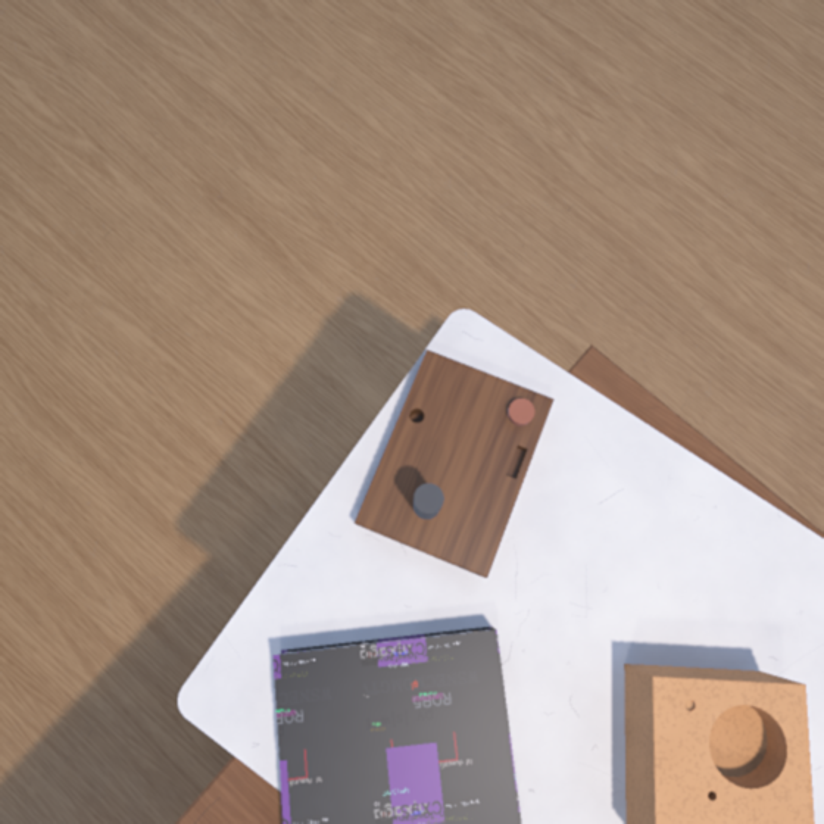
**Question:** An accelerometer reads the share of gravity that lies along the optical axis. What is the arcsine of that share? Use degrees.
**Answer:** 78 deg.

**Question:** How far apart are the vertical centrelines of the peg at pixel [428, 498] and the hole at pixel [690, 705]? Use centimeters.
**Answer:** 18.6 cm.

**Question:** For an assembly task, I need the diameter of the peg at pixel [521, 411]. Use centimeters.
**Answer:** 1.7 cm.

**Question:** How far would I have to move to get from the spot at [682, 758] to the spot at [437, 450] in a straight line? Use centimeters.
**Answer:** 22.5 cm.

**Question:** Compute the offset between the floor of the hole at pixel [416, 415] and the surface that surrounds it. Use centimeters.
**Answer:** 1.8 cm.

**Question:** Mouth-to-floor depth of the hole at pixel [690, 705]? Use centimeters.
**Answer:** 0.3 cm.

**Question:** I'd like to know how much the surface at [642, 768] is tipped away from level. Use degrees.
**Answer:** 90 deg.

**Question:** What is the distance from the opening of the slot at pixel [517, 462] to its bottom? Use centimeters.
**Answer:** 1.0 cm.

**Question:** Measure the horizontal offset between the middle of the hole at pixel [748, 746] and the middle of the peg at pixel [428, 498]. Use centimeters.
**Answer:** 22.4 cm.

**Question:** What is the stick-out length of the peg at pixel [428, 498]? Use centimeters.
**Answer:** 5.2 cm.

